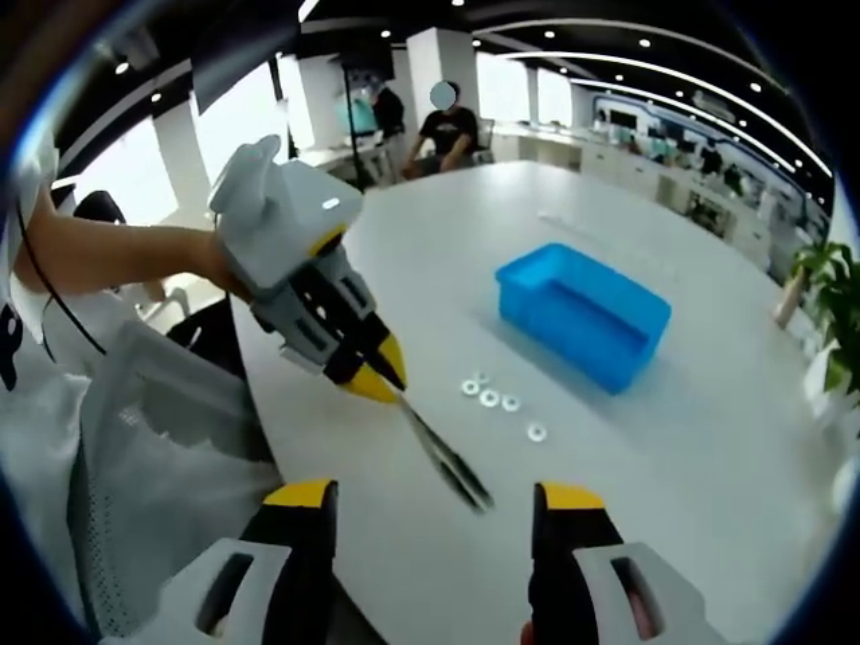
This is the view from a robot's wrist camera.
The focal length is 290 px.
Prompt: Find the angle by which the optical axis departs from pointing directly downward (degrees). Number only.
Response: 48

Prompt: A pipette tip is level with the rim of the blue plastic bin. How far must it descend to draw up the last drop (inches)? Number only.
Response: 2.0

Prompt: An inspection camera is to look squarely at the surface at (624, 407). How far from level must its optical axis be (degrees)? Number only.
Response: 90

